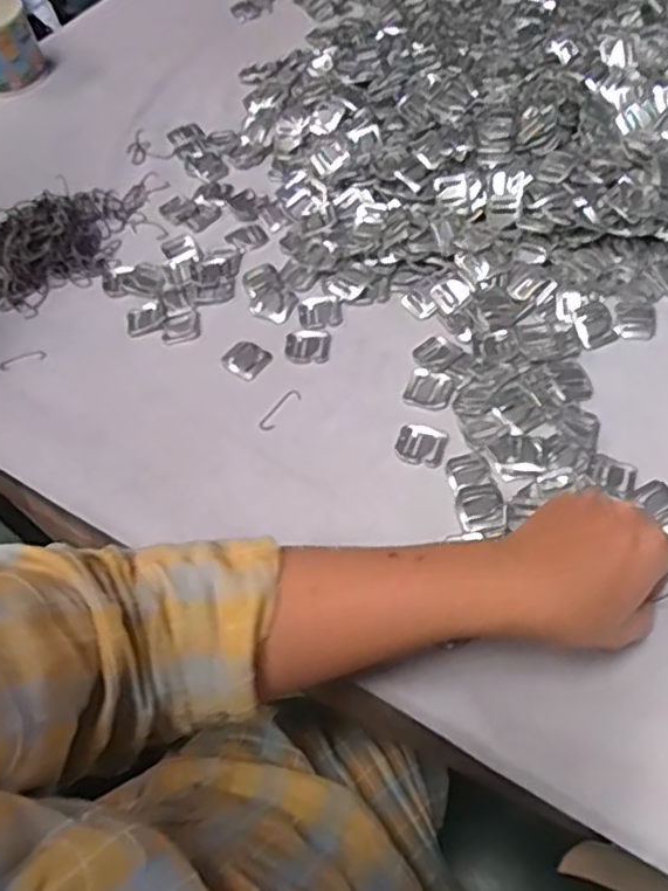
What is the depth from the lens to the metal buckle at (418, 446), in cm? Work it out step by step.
Edge pixels: (396, 439), (444, 454)
Real size across the view ≈ 3.7 cm
Apparent size = √((444 - 396)² + (454 - 439)²) = 50 px
Focal length ≈ 730 px
Distance from the camera = focal length × real size / apparent size = 730 × 3.7 / 50 = 54.0 cm
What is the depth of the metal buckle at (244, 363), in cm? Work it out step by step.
Edge pixels: (259, 345), (232, 373)
Real size across the view ≈ 3.1 cm
Apparent size = √((259 - 232)² + (373 - 345)²) = 39 px
Distance from the camera = focal length × real size / apparent size = 730 × 3.1 / 39 = 58.0 cm
